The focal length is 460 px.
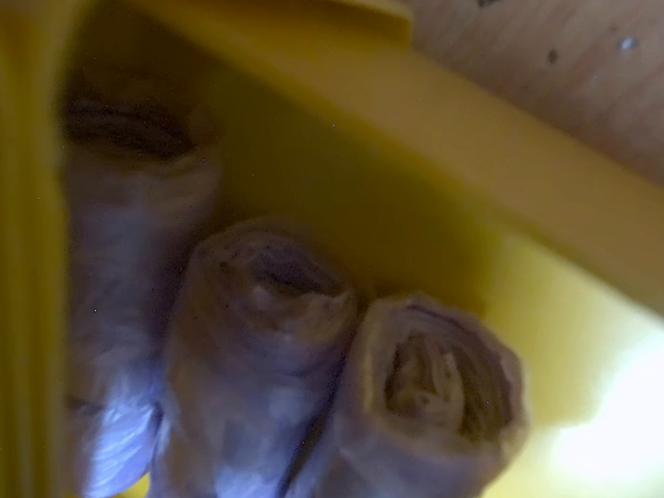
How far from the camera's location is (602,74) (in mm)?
79

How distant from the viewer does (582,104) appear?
0.266 ft

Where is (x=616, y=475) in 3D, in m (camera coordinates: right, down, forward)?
(0.062, 0.047, 0.099)

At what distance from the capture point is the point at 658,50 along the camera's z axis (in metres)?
0.075

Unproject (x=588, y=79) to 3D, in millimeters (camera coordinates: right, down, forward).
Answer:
(43, -26, 80)

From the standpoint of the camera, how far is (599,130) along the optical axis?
0.081m

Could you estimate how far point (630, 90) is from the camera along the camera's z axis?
0.078 metres

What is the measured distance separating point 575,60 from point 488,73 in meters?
0.014

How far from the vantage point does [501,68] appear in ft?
0.276

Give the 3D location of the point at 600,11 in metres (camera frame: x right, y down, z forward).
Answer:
(0.043, -0.035, 0.076)

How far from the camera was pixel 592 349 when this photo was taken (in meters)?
0.092

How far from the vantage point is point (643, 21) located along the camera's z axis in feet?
0.244

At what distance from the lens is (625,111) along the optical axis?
79 millimetres
